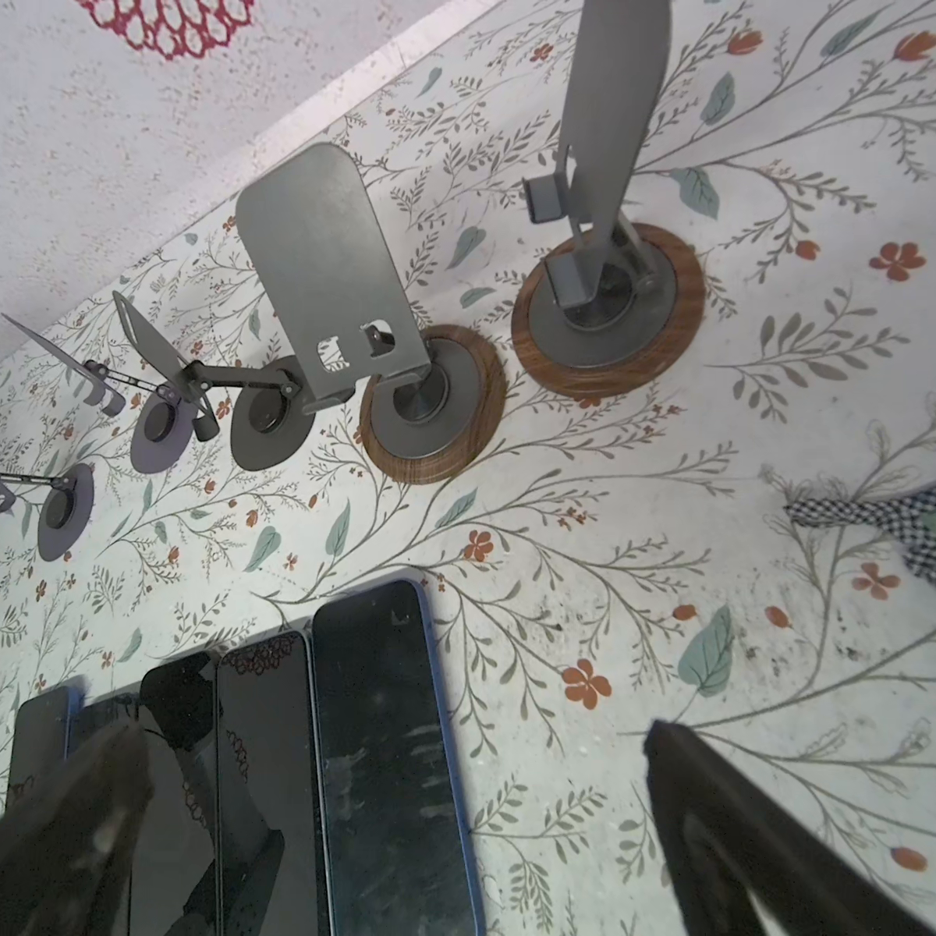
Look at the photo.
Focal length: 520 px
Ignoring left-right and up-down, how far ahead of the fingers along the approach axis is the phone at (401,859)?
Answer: 7.2 cm
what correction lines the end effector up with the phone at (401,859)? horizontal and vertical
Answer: 0.0 cm to the right, 16.6 cm down
